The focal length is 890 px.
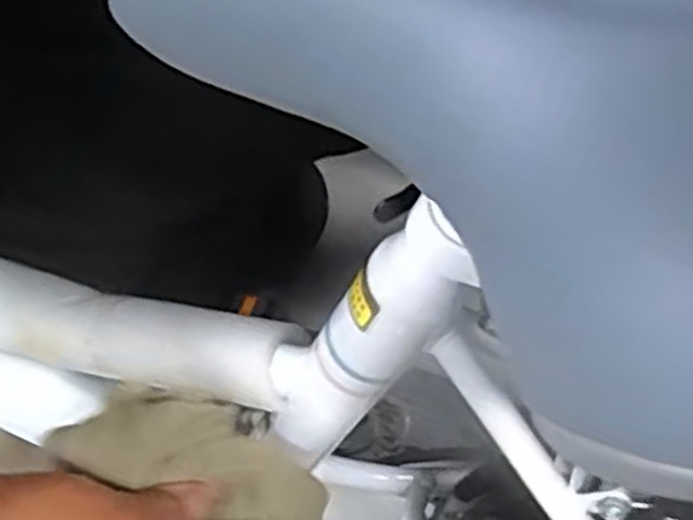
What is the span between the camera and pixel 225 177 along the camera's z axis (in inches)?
20.97

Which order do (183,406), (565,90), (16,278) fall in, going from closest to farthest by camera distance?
(565,90) < (183,406) < (16,278)

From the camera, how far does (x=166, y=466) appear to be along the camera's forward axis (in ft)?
1.196

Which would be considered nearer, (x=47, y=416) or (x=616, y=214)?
(x=616, y=214)

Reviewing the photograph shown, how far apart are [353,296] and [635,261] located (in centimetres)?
16.2

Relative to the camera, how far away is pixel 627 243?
0.606ft

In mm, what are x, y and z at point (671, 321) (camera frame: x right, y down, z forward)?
(65, 12, 175)

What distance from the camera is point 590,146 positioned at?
0.193m

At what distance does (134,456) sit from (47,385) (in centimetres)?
14.6

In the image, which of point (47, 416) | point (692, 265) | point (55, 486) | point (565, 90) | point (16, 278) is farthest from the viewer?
point (47, 416)

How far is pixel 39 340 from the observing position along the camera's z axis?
0.424 m

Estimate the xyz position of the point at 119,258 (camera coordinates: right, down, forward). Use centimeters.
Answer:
(-12.5, -0.1, 50.0)

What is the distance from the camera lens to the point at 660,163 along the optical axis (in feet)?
0.603

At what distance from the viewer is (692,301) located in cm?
17.3

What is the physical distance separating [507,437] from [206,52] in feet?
0.653

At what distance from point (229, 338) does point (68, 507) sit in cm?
11.7

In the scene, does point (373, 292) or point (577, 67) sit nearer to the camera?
point (577, 67)

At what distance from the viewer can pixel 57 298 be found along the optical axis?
16.60 inches

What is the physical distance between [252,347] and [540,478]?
13.7cm

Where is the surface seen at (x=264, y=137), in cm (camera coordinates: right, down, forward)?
(-4.9, -7.3, 54.2)

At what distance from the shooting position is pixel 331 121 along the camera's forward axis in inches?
8.73

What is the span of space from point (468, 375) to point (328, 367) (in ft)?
0.198

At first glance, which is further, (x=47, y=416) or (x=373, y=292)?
(x=47, y=416)
